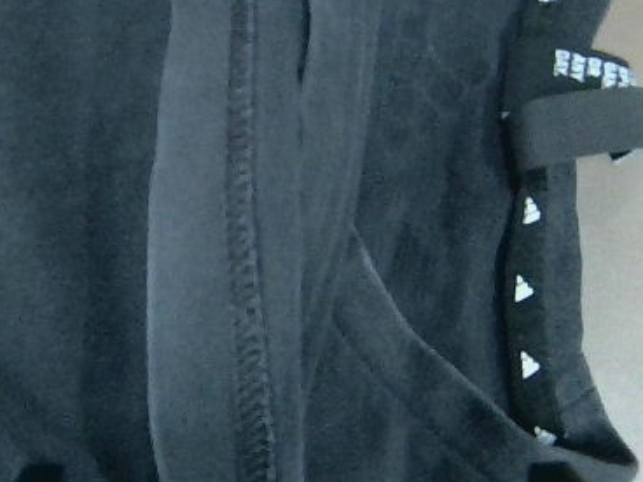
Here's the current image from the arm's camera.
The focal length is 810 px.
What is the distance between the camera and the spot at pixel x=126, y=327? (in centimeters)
16.7 cm
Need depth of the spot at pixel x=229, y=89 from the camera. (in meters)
0.173 m
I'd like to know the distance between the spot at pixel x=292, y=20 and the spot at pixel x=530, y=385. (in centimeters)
10.7 cm
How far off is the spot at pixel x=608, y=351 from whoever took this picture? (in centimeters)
22.5 cm
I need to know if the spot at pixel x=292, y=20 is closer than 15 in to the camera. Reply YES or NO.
YES
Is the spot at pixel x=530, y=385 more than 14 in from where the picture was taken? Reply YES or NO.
NO
